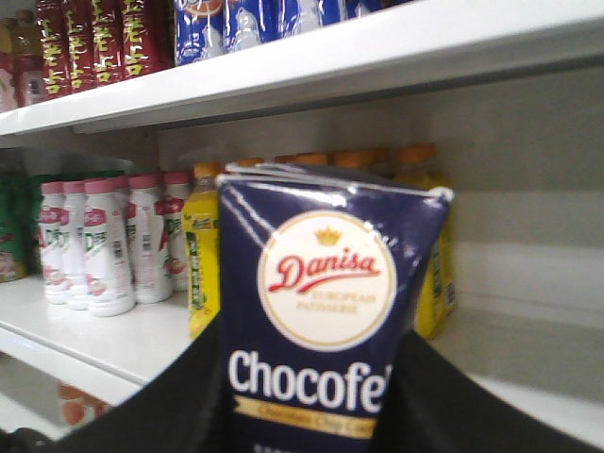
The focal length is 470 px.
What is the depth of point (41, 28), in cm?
66.7
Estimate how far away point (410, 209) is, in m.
0.082
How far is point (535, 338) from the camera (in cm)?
54.2
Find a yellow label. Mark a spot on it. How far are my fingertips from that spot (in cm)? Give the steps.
Where the fingertips would meet: pixel (302, 327), depth ≈ 12.0 cm
Yellow label: pixel (324, 422), depth ≈ 7.9 cm
Forward = object depth - fingertip depth = 7.9 - 12.0 = -4.1 cm
Right of the fingertips ≈ 0.4 cm
Down from the fingertips ≈ 0.6 cm
Total distance = √(forward² + right² + down²) = √((-4.1)² + 0.4² + 0.6²) = 4.2 cm
